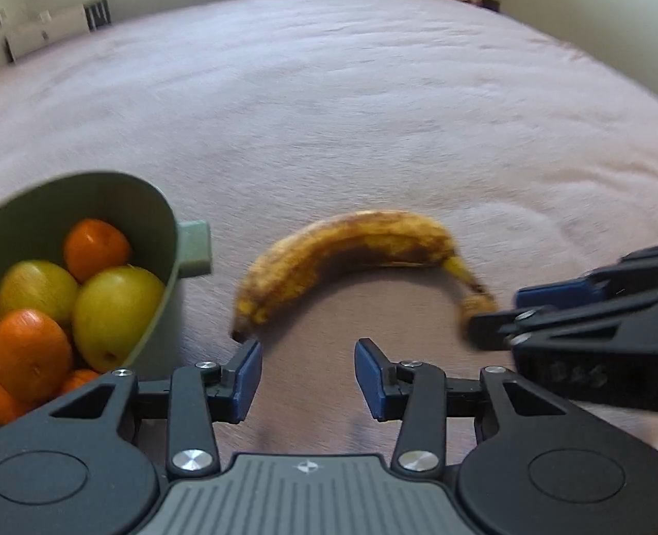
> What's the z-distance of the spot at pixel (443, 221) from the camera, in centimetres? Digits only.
28.3
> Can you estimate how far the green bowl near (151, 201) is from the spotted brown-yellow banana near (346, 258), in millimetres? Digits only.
123
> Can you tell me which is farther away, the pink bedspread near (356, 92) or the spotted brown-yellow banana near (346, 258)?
pink bedspread
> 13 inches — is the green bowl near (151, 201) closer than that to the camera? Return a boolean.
true
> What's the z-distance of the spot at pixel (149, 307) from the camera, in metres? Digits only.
0.182
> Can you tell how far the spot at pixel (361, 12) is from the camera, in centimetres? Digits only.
84.0
